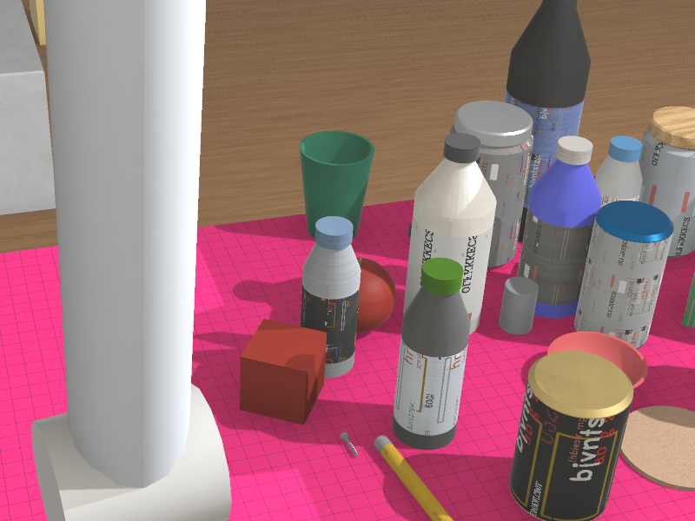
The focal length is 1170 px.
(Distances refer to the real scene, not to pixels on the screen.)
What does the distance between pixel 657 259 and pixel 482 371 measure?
0.17m

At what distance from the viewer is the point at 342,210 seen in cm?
113.6

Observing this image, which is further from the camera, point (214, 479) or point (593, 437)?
point (593, 437)

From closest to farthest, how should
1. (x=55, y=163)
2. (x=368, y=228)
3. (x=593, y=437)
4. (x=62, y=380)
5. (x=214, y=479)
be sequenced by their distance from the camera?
(x=55, y=163) < (x=214, y=479) < (x=593, y=437) < (x=62, y=380) < (x=368, y=228)

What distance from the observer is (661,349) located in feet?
3.41

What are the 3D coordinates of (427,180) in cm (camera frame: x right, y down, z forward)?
(6.8, -6.8, 98.8)

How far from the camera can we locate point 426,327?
0.85 meters

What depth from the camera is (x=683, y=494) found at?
2.906 feet

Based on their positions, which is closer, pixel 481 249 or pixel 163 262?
pixel 163 262

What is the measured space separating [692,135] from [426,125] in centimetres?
180.3

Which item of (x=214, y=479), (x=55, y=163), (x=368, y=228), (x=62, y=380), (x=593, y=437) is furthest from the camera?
(x=368, y=228)

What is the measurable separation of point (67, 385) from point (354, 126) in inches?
91.75

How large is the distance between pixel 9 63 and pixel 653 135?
154.3 cm

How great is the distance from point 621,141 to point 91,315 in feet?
2.37

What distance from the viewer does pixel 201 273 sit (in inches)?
43.36

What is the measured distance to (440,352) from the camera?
0.86 m

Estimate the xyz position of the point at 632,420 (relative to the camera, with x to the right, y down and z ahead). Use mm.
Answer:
(232, 130, 949)

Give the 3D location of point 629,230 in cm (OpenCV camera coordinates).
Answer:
(23.5, -2.5, 97.2)

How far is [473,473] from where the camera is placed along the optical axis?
892 mm

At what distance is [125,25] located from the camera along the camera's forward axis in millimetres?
415

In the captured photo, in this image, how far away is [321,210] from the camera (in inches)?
44.81

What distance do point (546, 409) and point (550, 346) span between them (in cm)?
20.0

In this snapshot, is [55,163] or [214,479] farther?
[214,479]
